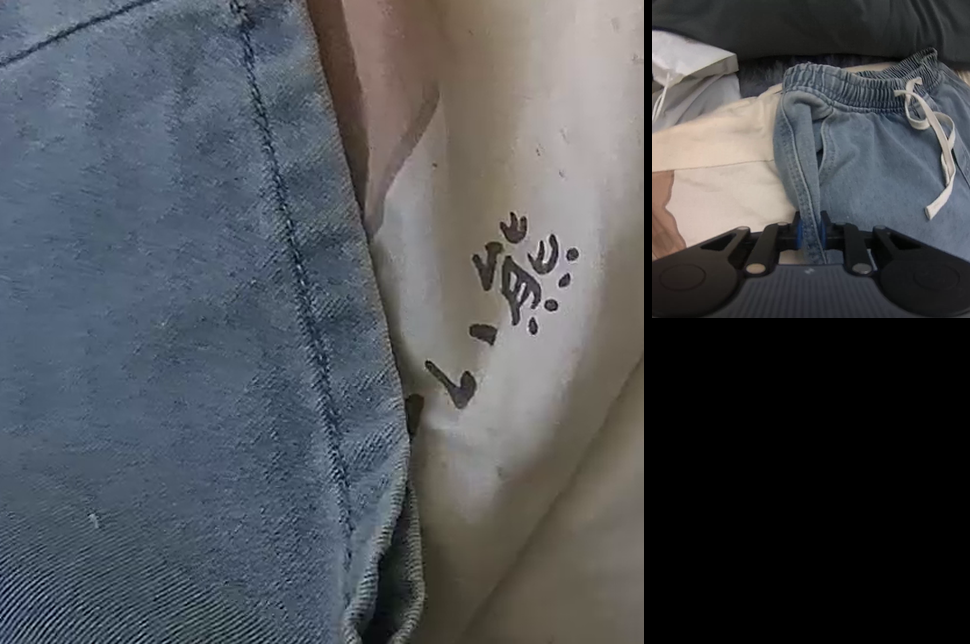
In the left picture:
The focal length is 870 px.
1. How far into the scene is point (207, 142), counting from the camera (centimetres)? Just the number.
16
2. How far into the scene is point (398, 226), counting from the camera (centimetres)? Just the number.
18
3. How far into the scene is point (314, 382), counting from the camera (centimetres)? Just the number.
16
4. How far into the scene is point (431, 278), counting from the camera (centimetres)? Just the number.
18
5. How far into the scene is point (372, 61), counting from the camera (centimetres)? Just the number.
18
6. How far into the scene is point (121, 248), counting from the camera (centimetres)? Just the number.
17
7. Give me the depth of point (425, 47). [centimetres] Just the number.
18
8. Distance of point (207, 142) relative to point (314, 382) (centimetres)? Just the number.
5
